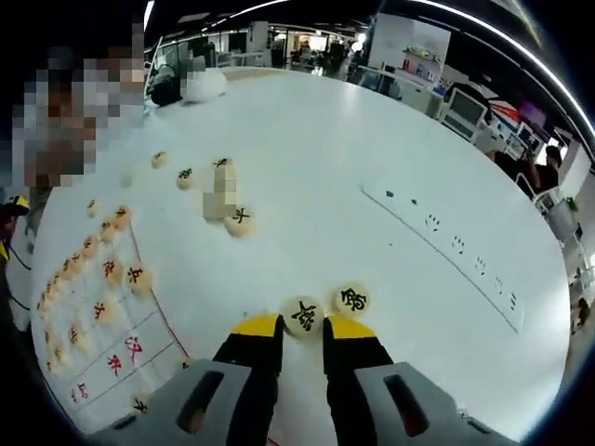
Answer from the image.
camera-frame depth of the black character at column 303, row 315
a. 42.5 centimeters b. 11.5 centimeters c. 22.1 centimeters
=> b. 11.5 centimeters
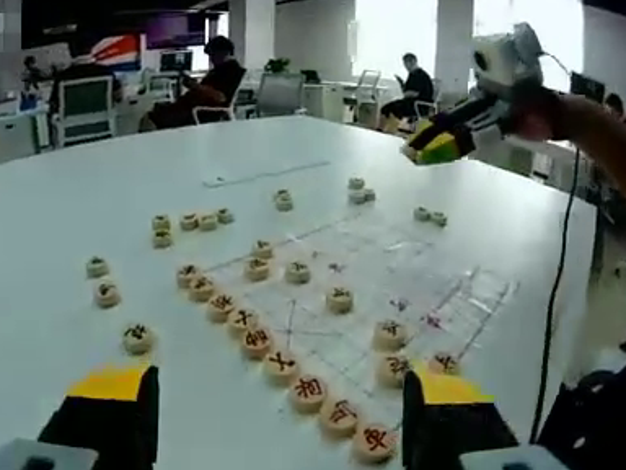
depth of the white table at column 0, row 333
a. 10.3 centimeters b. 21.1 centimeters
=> b. 21.1 centimeters
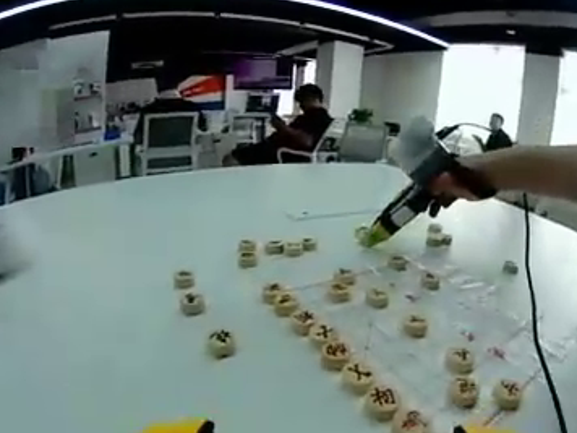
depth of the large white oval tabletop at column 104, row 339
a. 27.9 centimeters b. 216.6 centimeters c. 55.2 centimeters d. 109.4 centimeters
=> a. 27.9 centimeters
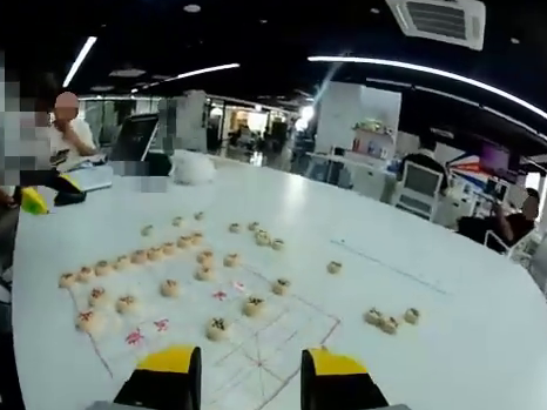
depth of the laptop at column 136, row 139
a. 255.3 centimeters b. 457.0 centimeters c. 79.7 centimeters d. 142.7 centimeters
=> c. 79.7 centimeters
